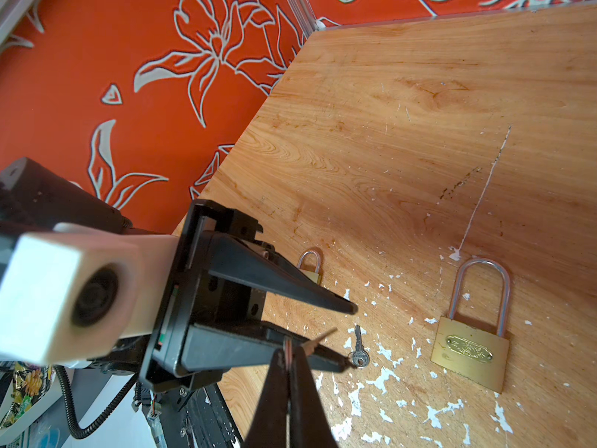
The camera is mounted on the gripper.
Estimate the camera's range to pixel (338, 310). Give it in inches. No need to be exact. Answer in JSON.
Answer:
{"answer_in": 5}
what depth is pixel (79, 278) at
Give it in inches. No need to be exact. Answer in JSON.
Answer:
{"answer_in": 3}
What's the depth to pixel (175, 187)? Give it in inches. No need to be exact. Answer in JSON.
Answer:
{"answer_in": 26}
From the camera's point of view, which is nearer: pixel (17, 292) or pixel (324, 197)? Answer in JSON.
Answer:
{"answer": "pixel (17, 292)"}
